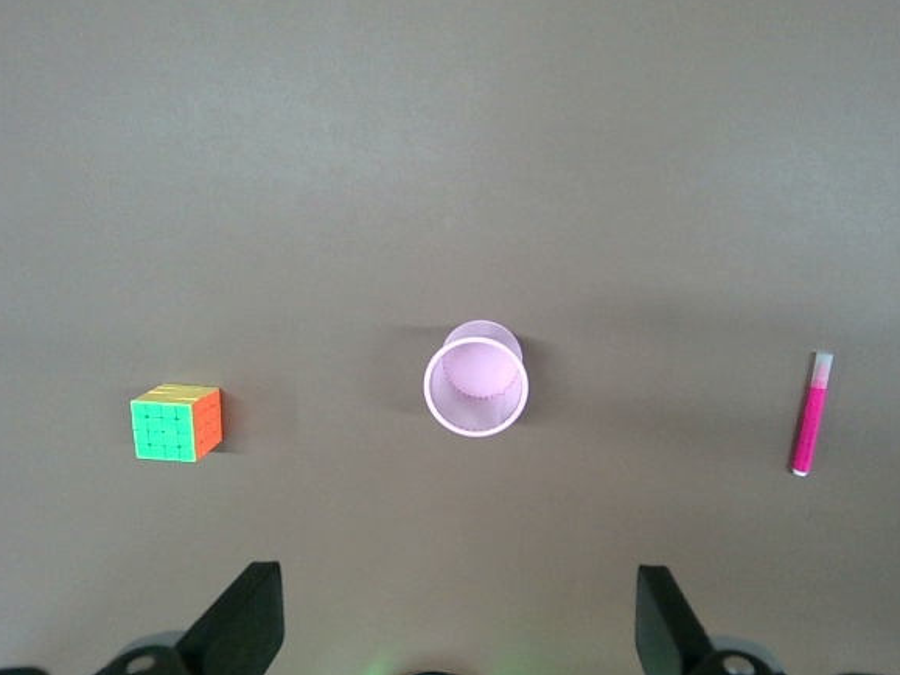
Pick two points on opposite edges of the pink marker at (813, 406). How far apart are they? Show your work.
Real size ≈ 13.2 cm
Edge pixels: (800, 475), (825, 352)
Size in pixels = √((825 − 800)² + (475 − 352)²) = 126 px
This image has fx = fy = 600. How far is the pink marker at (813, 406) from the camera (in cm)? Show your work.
Distance = focal length × real size / size in pixels = 600 × 13.2 / 126 = 62.9 cm
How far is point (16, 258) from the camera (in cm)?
60.1
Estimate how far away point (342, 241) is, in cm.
59.0
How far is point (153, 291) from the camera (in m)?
0.61
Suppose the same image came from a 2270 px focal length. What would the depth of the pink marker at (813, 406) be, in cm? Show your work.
Distance = focal length × real size / size in pixels = 2270 × 13.2 / 126 = 237.8 cm
